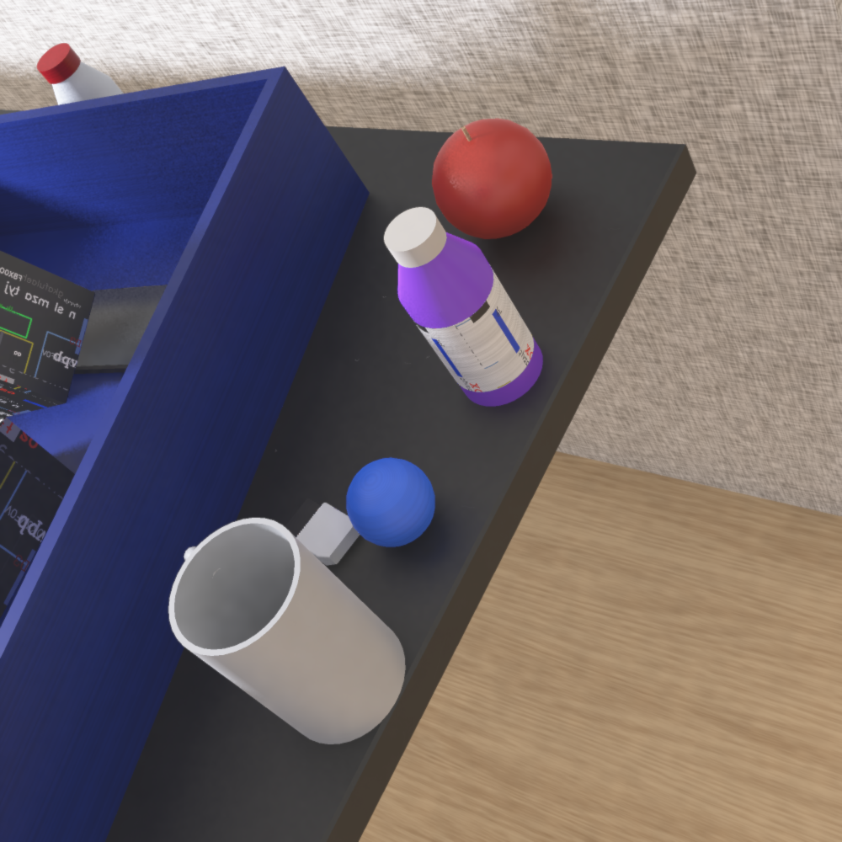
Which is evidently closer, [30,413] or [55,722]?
[55,722]

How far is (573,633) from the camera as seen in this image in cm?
164.3

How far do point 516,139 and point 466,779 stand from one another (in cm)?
105.1

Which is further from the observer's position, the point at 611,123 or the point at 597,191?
the point at 611,123

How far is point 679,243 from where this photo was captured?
1238 mm

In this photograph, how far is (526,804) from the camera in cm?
153.8

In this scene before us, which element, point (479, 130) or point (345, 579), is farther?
point (479, 130)

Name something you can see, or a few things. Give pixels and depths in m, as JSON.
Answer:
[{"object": "bottle", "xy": [462, 310], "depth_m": 0.657}, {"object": "plug", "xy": [322, 530], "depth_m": 0.708}]

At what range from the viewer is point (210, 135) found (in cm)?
86.7

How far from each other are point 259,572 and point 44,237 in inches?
20.63

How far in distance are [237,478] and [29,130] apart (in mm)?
350

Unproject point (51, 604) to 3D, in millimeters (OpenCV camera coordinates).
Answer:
(-189, 94, 634)

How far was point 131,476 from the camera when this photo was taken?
2.238 feet

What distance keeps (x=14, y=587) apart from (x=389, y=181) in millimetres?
377

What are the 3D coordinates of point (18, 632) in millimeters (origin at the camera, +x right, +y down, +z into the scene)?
(-200, 105, 615)

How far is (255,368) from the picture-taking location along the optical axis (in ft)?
2.542

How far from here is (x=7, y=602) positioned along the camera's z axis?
0.801m

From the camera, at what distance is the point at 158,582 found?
701 millimetres
